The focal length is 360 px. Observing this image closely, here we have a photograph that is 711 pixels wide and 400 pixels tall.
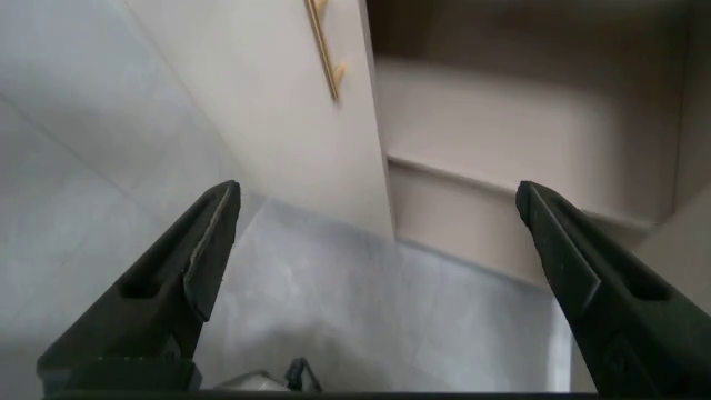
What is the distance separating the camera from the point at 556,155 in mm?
580

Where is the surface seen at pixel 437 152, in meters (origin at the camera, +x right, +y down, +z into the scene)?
(0.139, -0.077, 0.619)

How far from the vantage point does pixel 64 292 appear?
0.641 metres

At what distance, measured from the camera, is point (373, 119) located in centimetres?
52.1

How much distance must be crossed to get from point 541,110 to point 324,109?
385 millimetres

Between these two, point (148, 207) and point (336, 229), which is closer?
point (148, 207)

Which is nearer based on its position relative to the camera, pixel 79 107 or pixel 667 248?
pixel 667 248

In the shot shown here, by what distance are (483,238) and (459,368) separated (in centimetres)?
29.0

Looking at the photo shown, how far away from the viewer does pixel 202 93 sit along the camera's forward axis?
0.673m

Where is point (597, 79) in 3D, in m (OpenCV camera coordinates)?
(0.445, -0.218, 0.666)

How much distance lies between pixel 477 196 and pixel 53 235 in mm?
841

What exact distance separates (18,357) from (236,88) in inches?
22.94

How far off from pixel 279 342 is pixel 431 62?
0.736 m

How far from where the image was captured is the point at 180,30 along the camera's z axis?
0.542 meters

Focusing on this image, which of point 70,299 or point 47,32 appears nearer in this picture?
point 47,32

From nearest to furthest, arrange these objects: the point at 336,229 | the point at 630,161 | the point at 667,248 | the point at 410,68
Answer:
1. the point at 667,248
2. the point at 630,161
3. the point at 410,68
4. the point at 336,229

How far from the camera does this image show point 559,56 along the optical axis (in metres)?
0.717

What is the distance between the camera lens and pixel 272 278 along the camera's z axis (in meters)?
0.983

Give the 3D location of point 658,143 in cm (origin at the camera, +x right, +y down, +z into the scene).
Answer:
(46.6, -8.3, 55.6)

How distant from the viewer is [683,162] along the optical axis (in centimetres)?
44.4

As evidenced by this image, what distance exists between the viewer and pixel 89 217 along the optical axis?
2.093ft

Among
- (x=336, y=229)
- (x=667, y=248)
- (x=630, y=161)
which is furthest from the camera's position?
(x=336, y=229)

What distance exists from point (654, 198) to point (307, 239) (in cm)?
76.7
